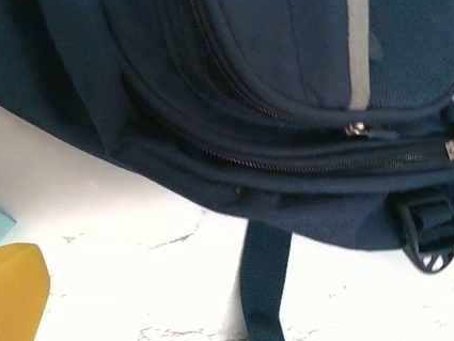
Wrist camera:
Operator: With x increasing toward the image's left edge, which of the dark strap seen at [266, 314] or the black buckle seen at [432, 231] has the smaller x?
A. the dark strap
B. the black buckle
Robot: B
Operator: Numbering the items starting from the image's left edge, which gets number 1, the dark strap seen at [266, 314] or the black buckle seen at [432, 231]?
A. the dark strap
B. the black buckle
Robot: A
